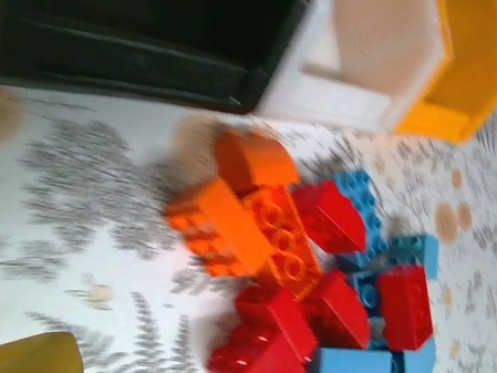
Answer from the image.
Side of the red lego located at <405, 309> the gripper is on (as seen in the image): left
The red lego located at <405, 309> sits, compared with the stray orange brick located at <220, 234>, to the right in the photo.
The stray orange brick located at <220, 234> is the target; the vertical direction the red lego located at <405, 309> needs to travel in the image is up.
